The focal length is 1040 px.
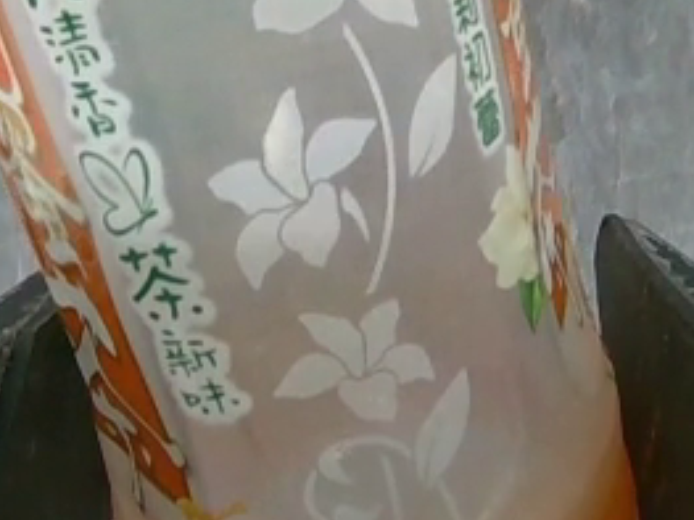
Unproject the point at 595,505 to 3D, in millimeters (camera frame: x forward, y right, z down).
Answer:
(111, 26, 25)

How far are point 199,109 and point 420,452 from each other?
38 mm

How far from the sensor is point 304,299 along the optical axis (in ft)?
0.284

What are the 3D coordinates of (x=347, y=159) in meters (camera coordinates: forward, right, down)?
(0.082, 0.000, -0.008)

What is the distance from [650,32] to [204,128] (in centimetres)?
30.5

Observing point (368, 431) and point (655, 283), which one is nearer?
point (368, 431)

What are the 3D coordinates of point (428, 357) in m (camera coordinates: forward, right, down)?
(0.092, 0.007, 0.008)

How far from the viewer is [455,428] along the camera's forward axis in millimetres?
96

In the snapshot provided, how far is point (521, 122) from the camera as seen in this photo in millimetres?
91

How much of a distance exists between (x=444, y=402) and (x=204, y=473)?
2.2cm

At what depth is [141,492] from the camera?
0.332ft

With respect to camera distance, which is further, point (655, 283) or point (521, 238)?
point (655, 283)

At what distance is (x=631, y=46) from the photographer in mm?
354

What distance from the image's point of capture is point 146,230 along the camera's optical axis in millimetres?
83

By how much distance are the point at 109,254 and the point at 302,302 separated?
16 mm

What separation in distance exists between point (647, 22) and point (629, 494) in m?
0.264

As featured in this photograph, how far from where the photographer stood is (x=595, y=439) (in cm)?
10.8

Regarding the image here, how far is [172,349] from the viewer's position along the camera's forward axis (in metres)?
0.088

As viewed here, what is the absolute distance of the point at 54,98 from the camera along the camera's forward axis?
0.078 m
